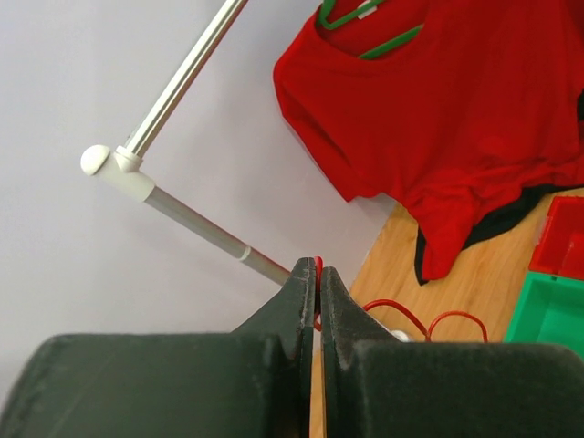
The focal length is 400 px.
1. What depth would a depth sensor at the camera report for the point at column 484, row 84 in centimetres? A rough figure will do. Spell it out.
Fifty-seven centimetres.
2. Pick the nearer of the point at column 557, row 61 and the point at column 244, row 85.
The point at column 557, row 61.
3. Estimate depth: the point at column 67, row 236. [centimetres] A rough figure will do. Spell it out.
Fifty-five centimetres.
4. I'd like to know the distance between the point at column 530, row 328 and the point at column 557, row 61. [centimetres] A rough figure will do. Spell it out.
Thirty-six centimetres.
5. How much distance lies between the point at column 582, row 287 and the point at column 244, row 85, point to point in centimetres? A rough figure will do. Spell it out.
Fifty-six centimetres.
6. If you measured straight from the point at column 67, row 236 to the point at column 484, row 84 with a ruler, what would you get in centimetres? A rough figure will do. Spell it out.
Sixty-three centimetres.
7. Farther one, the point at column 582, row 287 or the point at column 21, row 260?
The point at column 21, row 260.
